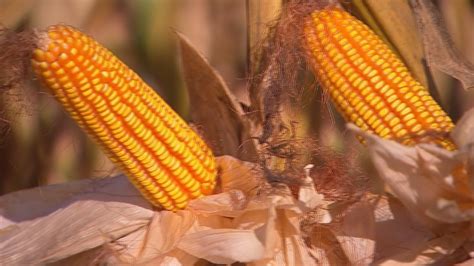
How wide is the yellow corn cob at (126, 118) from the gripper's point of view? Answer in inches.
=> 2.0 inches or so.
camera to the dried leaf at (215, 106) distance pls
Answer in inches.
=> About 35.9 inches from the camera.
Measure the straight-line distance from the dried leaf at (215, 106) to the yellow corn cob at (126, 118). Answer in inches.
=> roughly 3.6 inches
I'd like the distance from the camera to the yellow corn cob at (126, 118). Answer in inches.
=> I'd estimate 33.2 inches.
